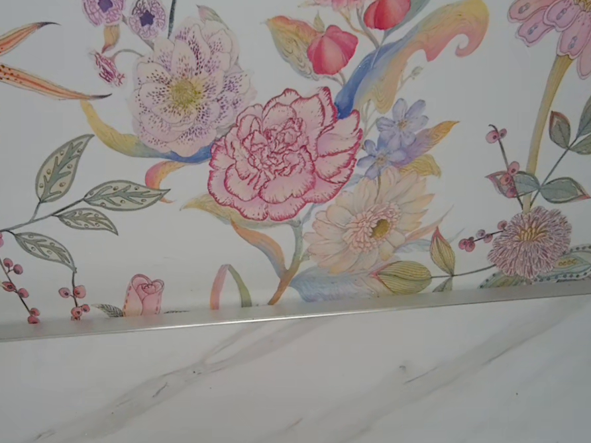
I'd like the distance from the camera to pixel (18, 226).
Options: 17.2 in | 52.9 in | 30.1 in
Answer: 17.2 in
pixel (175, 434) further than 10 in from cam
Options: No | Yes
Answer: Yes
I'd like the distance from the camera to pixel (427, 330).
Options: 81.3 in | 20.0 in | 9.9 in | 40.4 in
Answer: 20.0 in
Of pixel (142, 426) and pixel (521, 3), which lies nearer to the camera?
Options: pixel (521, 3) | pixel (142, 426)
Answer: pixel (142, 426)
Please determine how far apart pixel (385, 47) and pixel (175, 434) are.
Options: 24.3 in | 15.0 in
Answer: 15.0 in
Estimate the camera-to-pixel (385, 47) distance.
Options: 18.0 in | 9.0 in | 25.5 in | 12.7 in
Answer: 18.0 in
